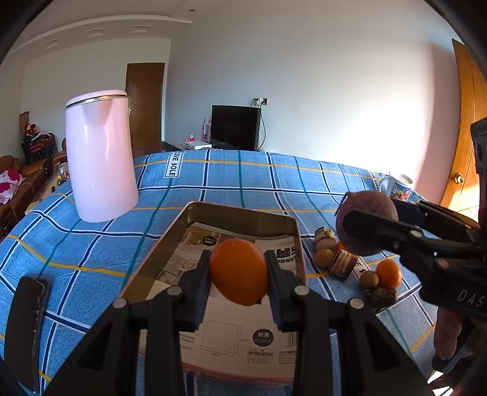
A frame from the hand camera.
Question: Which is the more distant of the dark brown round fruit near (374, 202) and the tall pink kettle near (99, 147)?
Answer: The farther one is the tall pink kettle.

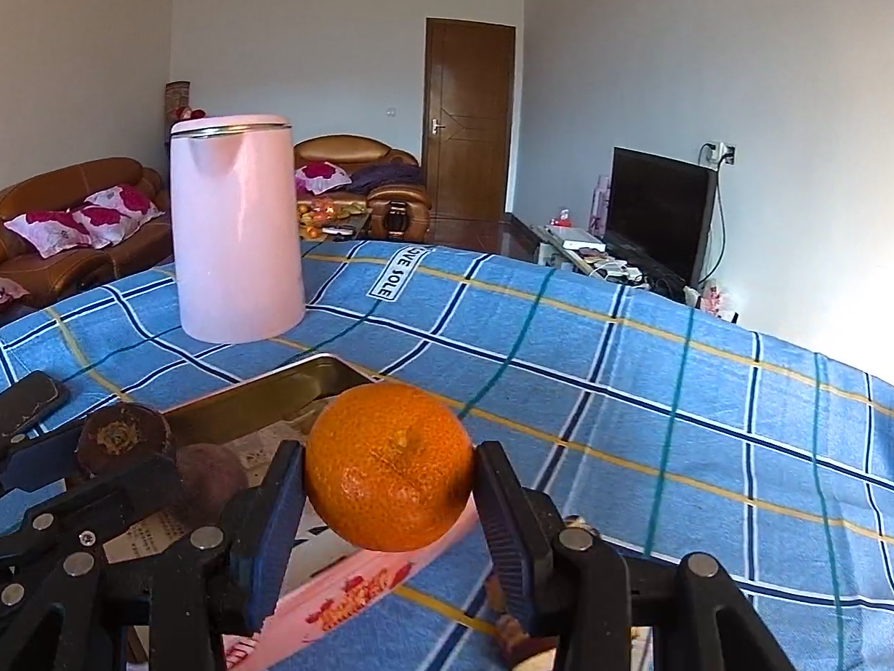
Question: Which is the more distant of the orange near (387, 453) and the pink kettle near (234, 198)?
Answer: The farther one is the pink kettle.

